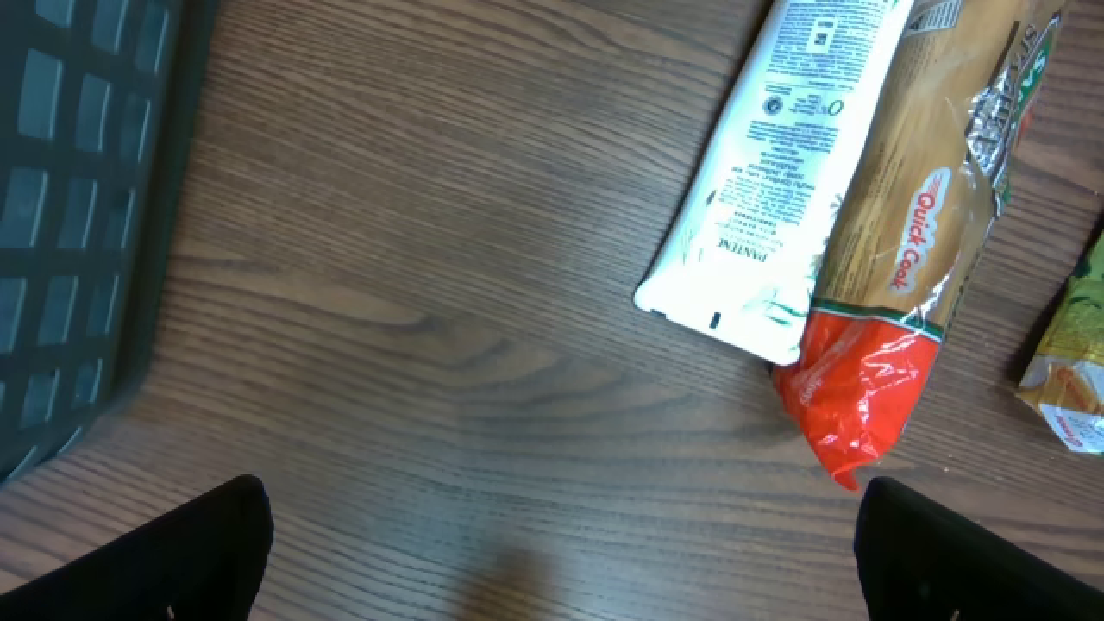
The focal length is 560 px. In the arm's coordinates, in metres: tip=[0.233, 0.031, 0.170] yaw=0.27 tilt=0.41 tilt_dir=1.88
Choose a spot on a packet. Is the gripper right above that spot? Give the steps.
Packet: pixel (928, 190)
Going straight down, the gripper lands at: (558, 366)
Error right in the image ≈ 0.141 m
Error up in the image ≈ 0.076 m
Image right, in the arm's axes = (cos(yaw), sin(yaw)) = (cos(0.27), sin(0.27)) = (0.964, 0.267)
Image up, in the arm's axes = (-sin(yaw), cos(yaw)) = (-0.267, 0.964)
Move = error right * image right + error up * image up = 0.141 * (0.964, 0.267) + 0.076 * (-0.267, 0.964) = (0.116, 0.111) m
Target = tip + move = (0.233, 0.031) + (0.116, 0.111) = (0.349, 0.142) m
Distance to move = sqrt(0.116^2 + 0.111^2) = 0.161 m
Lined up (within 0.02 m)? 0.161 >= 0.02, so no
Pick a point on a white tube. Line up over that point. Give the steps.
White tube: pixel (730, 283)
Going straight down, the gripper lands at: (558, 366)
Error right in the image ≈ 0.075 m
Error up in the image ≈ 0.039 m
Image right, in the arm's axes = (cos(yaw), sin(yaw)) = (cos(0.27), sin(0.27)) = (0.964, 0.267)
Image up, in the arm's axes = (-sin(yaw), cos(yaw)) = (-0.267, 0.964)
Move = error right * image right + error up * image up = 0.075 * (0.964, 0.267) + 0.039 * (-0.267, 0.964) = (0.062, 0.058) m
Target = tip + move = (0.233, 0.031) + (0.062, 0.058) = (0.295, 0.089) m
Distance to move = sqrt(0.062^2 + 0.058^2) = 0.085 m
Lined up to begin with (within 0.02 m)? 0.085 >= 0.02, so no
